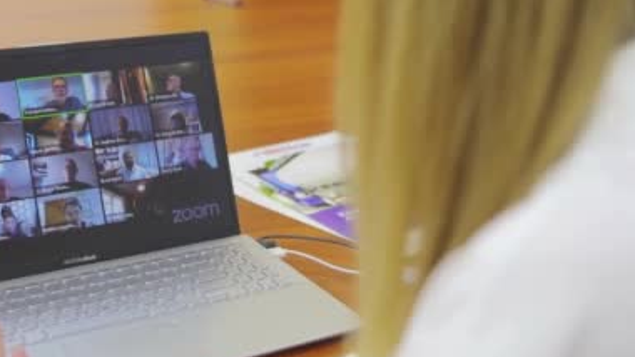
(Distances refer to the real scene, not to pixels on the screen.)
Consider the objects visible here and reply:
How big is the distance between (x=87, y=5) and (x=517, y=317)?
1966mm

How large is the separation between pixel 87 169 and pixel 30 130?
73 millimetres

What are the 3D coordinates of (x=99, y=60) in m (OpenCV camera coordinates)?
(-0.24, -0.13, 1.27)

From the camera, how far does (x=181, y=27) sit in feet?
7.46

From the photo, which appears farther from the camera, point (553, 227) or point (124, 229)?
point (124, 229)

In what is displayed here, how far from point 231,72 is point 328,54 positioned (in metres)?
0.26

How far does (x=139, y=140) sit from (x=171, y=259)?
14 centimetres

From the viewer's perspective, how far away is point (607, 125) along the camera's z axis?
2.17 feet

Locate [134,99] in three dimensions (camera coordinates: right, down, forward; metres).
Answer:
(-0.21, -0.09, 1.29)

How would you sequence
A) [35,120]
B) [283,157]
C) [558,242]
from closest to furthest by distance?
[558,242], [35,120], [283,157]

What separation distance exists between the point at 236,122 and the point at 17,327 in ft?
2.47

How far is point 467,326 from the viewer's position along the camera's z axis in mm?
617

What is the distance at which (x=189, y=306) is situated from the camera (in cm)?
118

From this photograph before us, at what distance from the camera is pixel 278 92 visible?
198 centimetres

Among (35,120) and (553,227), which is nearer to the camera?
(553,227)

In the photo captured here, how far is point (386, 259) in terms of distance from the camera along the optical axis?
74 cm

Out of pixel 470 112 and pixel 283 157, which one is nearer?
pixel 470 112

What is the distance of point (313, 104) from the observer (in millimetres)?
1937

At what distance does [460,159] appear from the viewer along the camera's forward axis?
703mm

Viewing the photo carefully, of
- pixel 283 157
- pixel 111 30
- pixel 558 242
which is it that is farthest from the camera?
pixel 111 30

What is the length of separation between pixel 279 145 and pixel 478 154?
41.0 inches

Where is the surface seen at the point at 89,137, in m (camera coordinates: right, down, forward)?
(-0.25, -0.04, 1.25)

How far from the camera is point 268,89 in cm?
200
